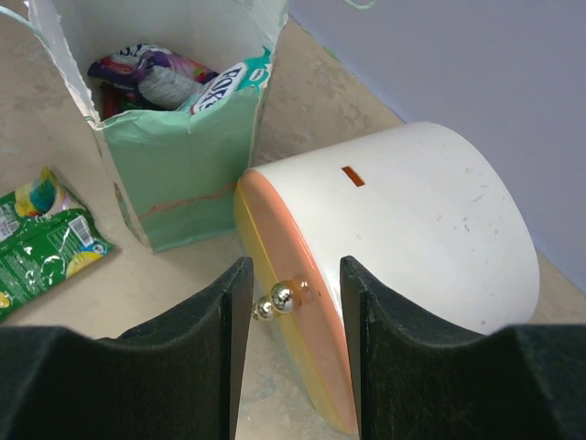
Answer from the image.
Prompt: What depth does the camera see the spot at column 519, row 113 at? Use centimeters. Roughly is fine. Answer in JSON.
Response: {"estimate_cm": 46}

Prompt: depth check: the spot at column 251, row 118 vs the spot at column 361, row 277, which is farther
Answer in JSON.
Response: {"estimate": "spot at column 251, row 118"}

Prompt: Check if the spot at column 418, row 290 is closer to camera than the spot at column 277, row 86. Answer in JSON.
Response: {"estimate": true}

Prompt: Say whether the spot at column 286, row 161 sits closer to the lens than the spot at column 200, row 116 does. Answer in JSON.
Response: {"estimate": false}

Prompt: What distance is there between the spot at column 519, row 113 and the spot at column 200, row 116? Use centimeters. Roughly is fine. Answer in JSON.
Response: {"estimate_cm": 42}

